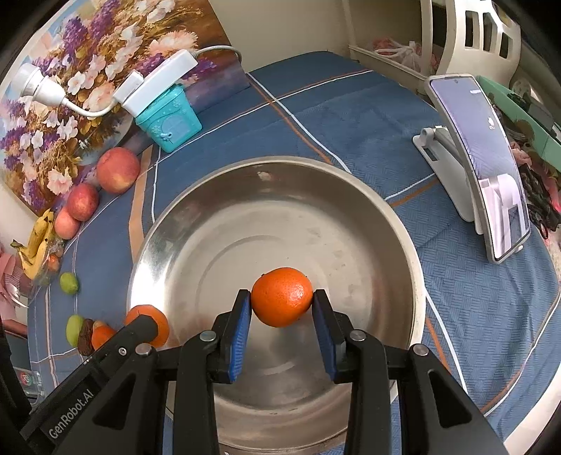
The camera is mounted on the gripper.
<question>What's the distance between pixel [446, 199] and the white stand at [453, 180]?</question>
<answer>2.5 centimeters</answer>
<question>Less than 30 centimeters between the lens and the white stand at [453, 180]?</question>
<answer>yep</answer>
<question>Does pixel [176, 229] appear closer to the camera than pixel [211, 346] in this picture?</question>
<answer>nope</answer>
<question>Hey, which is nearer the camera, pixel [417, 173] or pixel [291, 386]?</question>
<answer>pixel [291, 386]</answer>
